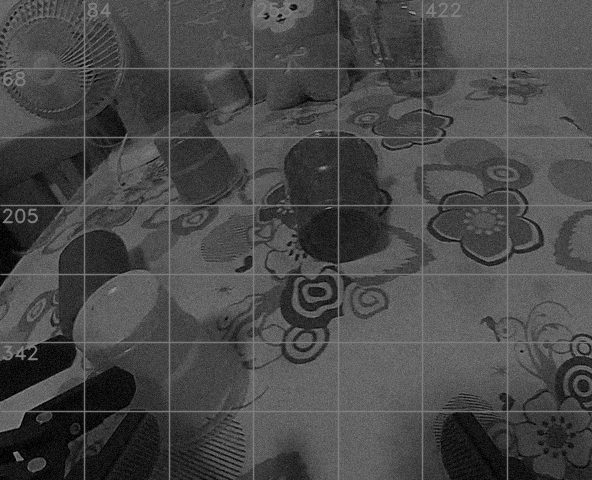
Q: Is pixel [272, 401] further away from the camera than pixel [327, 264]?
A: No.
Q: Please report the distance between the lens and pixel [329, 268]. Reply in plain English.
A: Approximately 27.3 centimeters.
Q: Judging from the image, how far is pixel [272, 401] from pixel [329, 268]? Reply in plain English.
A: Just about 10.0 centimeters.
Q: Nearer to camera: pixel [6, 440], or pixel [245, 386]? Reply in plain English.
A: Going with pixel [6, 440].
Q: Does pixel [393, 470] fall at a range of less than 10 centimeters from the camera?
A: No.
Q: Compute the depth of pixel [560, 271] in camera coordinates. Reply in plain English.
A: It's about 21.2 centimeters away.
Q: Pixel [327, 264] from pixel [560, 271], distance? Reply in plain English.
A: It's about 15.3 centimeters.
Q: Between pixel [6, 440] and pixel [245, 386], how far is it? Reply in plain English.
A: I get 13.9 centimeters.
